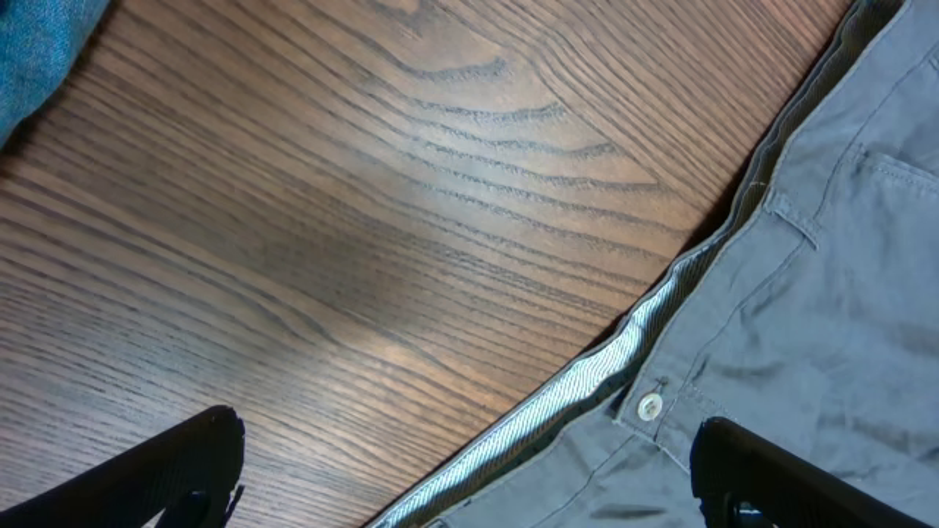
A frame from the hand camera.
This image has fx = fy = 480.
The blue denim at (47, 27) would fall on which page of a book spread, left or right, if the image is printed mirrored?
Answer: right
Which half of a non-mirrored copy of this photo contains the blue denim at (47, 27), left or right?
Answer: left
